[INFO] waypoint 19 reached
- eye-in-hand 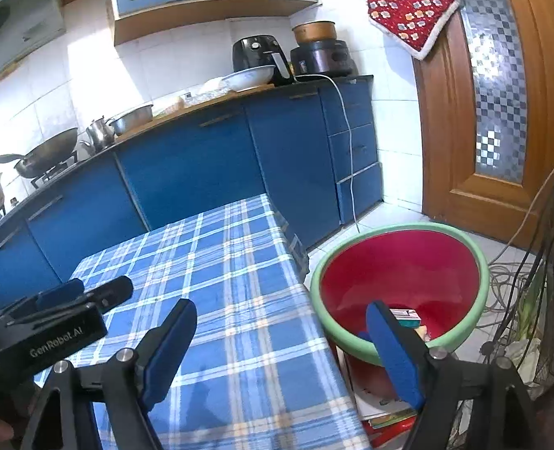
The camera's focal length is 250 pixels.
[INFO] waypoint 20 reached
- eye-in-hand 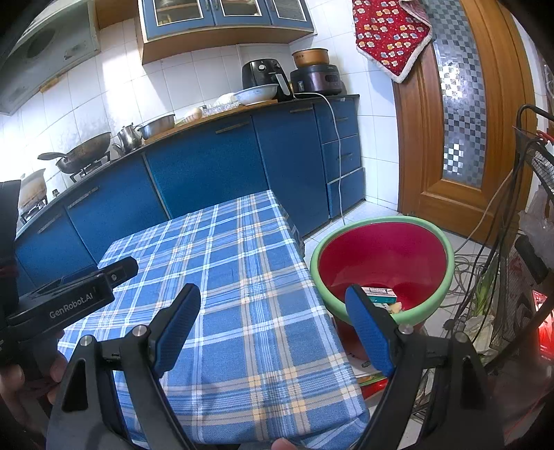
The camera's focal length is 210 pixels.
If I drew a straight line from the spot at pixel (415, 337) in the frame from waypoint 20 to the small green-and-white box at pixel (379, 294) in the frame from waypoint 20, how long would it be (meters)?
0.455 metres

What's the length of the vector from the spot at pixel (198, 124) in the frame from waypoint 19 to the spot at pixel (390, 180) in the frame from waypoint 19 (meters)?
1.134 metres

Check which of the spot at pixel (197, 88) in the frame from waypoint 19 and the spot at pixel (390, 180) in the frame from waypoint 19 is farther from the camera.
The spot at pixel (390, 180) in the frame from waypoint 19

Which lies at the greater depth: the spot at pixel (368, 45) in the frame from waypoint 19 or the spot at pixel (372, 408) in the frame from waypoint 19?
The spot at pixel (368, 45) in the frame from waypoint 19

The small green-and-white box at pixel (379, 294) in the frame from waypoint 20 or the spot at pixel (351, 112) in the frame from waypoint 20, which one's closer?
The small green-and-white box at pixel (379, 294) in the frame from waypoint 20

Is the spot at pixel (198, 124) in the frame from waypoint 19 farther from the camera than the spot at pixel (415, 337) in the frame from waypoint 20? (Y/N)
Y

